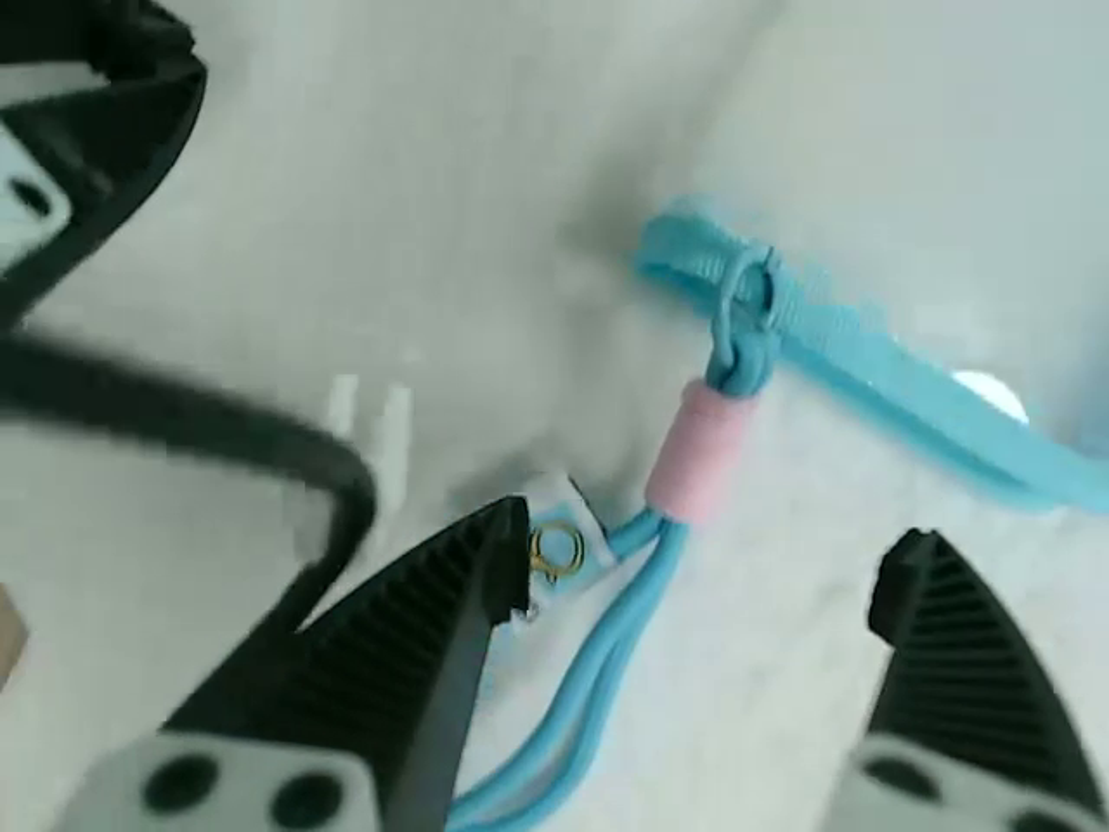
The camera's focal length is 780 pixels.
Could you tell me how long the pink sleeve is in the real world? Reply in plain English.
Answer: I'd guess 3 cm.
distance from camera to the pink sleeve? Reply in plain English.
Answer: The pink sleeve sits about 17 cm away.
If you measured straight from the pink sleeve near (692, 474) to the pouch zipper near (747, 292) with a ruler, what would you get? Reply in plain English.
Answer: I'd say 4 cm.
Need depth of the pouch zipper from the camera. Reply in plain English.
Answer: Looks like 16 cm.
